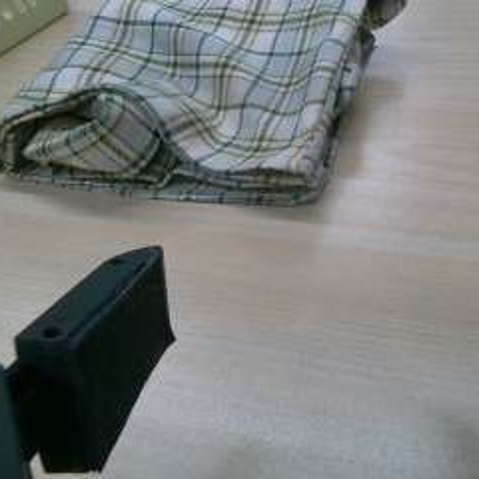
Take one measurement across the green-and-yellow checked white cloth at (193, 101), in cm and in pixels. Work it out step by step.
Real span ≈ 15.7 cm
Edges: (10, 101), (350, 101)
Span in pixels = 350 - 10 = 340 px
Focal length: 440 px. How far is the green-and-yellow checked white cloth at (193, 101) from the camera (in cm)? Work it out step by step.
Distance = focal length × real span / span in pixels = 440 × 15.7 / 340 = 20.3 cm
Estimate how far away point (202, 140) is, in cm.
19.4
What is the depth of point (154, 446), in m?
0.119
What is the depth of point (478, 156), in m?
0.197
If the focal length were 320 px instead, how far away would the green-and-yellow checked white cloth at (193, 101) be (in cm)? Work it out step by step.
Distance = focal length × real span / span in pixels = 320 × 15.7 / 340 = 14.8 cm
